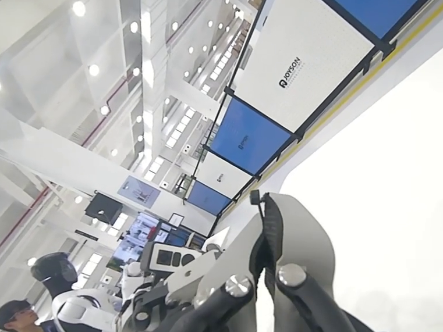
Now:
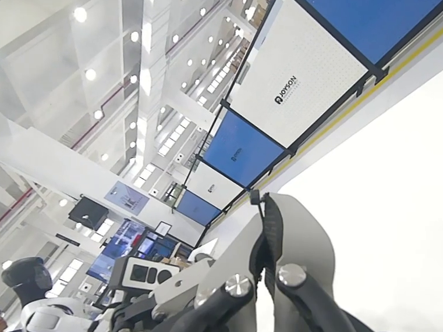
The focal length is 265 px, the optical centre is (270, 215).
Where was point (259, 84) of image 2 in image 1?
[262, 67]
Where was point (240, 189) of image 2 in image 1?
[248, 177]
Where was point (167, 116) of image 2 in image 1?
[172, 107]
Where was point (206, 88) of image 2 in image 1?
[209, 75]
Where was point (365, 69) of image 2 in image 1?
[372, 45]
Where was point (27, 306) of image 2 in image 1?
[57, 298]
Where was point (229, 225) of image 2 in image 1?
[240, 213]
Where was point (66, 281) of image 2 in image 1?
[87, 275]
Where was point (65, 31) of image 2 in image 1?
[65, 27]
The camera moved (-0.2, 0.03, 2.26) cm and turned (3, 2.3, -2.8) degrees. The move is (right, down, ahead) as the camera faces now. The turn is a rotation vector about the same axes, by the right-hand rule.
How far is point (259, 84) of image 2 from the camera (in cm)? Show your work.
Same point in image 1: (262, 67)
Lens distortion: small
With the camera's turn undone = (262, 67) rotated by (-3, -2.3, 2.8) degrees = (258, 84)
Parallax in x = 258 - 259 = -1 px, too small to triangulate
Depth ≈ 249.2 cm
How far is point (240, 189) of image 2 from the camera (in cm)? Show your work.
Same point in image 1: (248, 177)
Lens distortion: small
With the camera's turn undone = (248, 177) rotated by (-3, -2.3, 2.8) degrees = (239, 190)
Parallax in x = 239 - 240 = -1 px, too small to triangulate
Depth ≈ 390.1 cm
